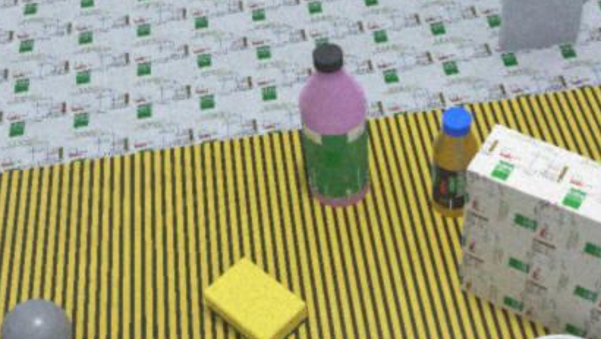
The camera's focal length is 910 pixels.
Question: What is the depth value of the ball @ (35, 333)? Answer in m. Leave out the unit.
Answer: 0.877

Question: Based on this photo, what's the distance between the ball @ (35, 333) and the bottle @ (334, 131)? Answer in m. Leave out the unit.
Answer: 0.345

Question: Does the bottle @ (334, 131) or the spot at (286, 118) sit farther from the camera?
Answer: spot at (286, 118)

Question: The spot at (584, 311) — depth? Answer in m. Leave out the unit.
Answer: 0.836

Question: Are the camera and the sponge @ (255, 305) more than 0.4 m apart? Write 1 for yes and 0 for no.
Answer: 1

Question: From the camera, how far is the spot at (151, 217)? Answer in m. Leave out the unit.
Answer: 1.034

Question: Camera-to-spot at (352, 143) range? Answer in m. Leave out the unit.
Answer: 0.945

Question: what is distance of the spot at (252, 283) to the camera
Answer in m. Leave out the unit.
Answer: 0.926

